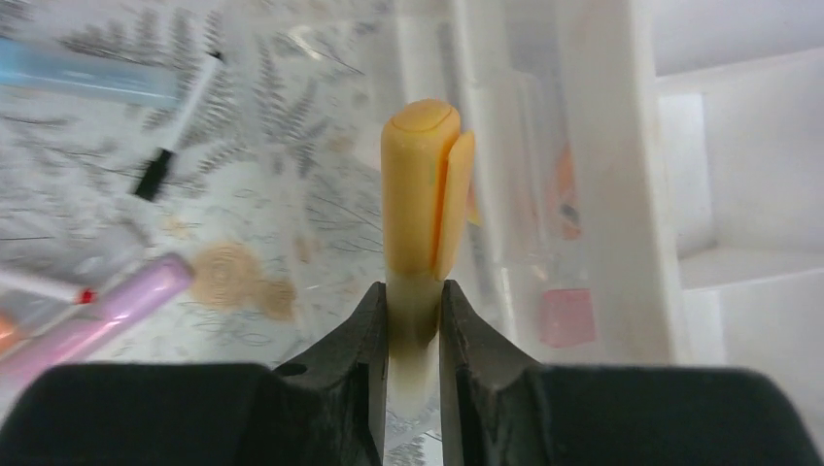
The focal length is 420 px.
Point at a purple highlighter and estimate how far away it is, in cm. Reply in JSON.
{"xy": [76, 339], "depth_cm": 24.7}
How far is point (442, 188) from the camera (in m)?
0.107
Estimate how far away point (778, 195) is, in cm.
14.0
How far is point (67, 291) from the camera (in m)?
0.226
